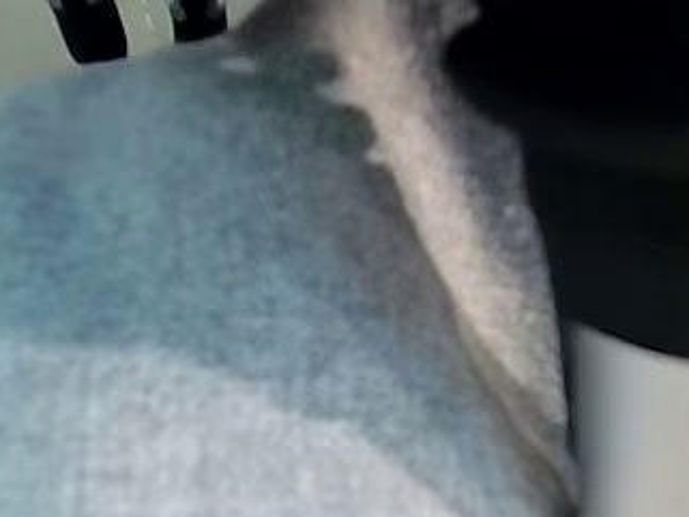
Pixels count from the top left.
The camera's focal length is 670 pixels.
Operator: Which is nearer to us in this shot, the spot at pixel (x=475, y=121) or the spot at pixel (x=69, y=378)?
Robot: The spot at pixel (x=69, y=378)
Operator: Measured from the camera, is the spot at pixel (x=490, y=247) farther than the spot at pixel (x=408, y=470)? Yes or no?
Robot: Yes
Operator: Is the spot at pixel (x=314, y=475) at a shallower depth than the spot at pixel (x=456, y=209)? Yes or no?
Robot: Yes
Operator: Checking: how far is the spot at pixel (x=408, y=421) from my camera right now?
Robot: 3.5 inches
